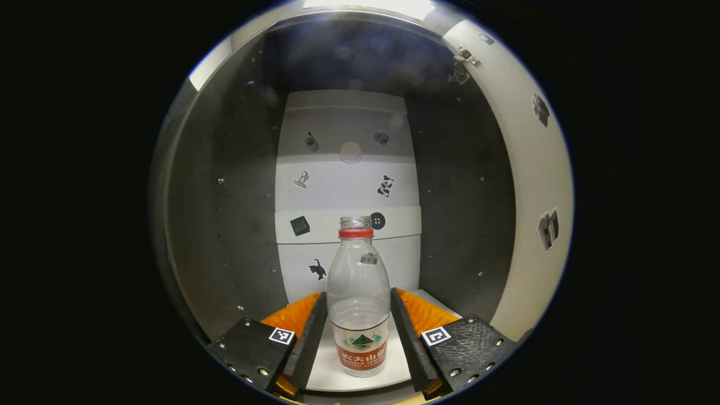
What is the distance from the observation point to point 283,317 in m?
0.097

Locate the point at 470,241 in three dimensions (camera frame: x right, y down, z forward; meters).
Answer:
(0.185, 0.067, 0.249)

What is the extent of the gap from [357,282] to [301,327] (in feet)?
0.191

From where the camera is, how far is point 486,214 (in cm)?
21.4

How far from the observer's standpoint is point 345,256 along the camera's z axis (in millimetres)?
134

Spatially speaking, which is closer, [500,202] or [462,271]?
[500,202]

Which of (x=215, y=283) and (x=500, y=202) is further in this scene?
(x=500, y=202)

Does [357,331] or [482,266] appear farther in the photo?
[482,266]

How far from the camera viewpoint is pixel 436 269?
0.343 m

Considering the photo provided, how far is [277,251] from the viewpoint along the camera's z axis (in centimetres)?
34.4

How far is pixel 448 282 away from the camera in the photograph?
29.8 centimetres

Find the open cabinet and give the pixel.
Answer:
(225, 236)

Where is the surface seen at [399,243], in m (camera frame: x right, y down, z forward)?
(0.096, 0.101, 0.398)

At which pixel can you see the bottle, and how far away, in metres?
[359,298], 0.121 metres

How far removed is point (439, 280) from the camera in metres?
0.328

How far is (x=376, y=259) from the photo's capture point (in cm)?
13.6

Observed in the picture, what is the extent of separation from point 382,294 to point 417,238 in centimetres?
30.6

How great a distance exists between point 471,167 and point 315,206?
1.003 ft

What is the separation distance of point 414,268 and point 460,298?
162 mm
